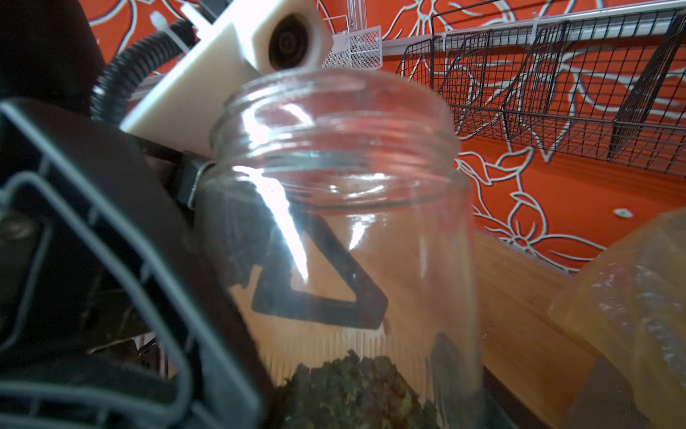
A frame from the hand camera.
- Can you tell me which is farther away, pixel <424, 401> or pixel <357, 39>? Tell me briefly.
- pixel <357, 39>
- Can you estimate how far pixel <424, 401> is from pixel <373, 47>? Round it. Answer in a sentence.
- I'd say 27 inches.
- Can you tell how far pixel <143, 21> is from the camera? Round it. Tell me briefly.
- Close to 18 inches.
